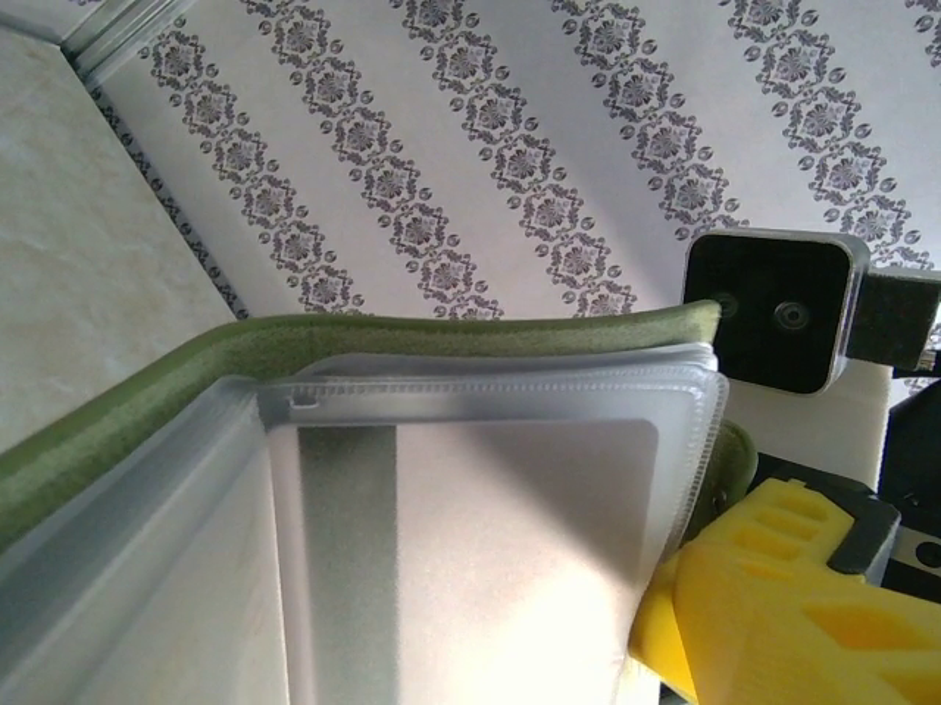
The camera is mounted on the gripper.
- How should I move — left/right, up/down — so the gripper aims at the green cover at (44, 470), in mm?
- 41 mm to the left and 37 mm up to line up with the green cover at (44, 470).
